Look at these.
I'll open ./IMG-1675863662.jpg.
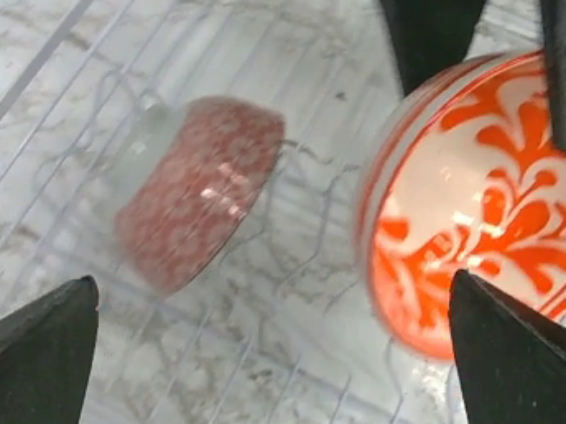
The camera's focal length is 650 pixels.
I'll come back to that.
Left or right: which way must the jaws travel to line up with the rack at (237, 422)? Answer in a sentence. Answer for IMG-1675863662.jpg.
Relative to the end effector, the rack at (237, 422) falls on the left.
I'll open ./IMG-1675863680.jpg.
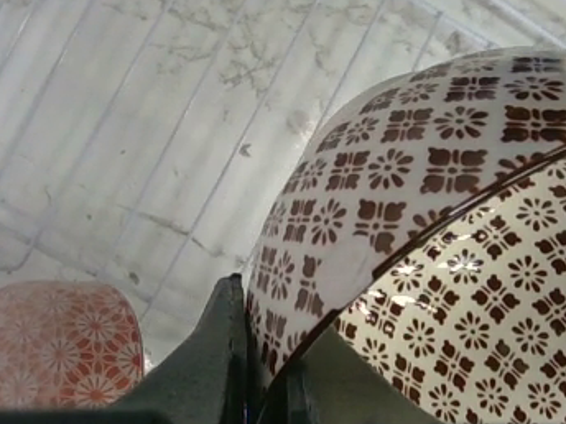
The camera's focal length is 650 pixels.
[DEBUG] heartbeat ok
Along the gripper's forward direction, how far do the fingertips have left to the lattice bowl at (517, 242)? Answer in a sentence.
The forward offset of the lattice bowl at (517, 242) from the gripper's fingertips along the tool axis is 0.020 m.
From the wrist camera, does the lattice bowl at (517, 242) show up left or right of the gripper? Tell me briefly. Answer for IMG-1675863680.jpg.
The lattice bowl at (517, 242) lies to the gripper's right.
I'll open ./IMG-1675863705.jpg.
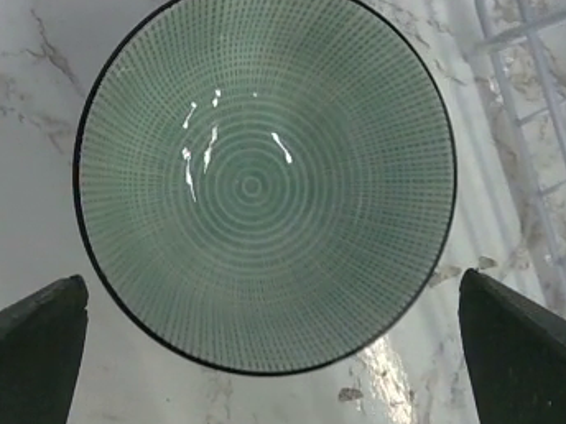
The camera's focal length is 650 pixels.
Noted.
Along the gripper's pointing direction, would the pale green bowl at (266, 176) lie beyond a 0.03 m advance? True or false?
true
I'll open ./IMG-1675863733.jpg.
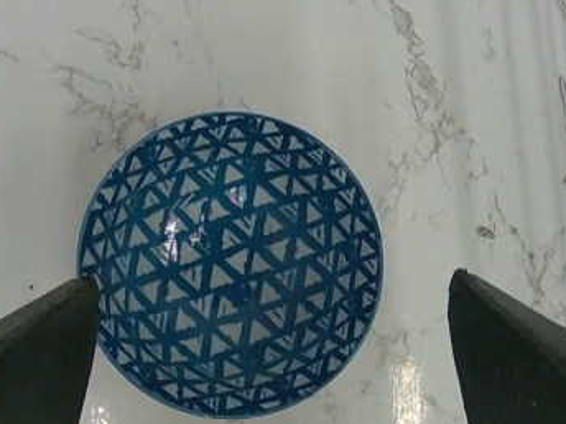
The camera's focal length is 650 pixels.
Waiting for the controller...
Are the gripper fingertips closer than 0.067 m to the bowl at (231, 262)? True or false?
false
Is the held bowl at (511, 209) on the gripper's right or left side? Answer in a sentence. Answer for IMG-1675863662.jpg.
In the photo, the held bowl at (511, 209) is found to the right of the gripper.
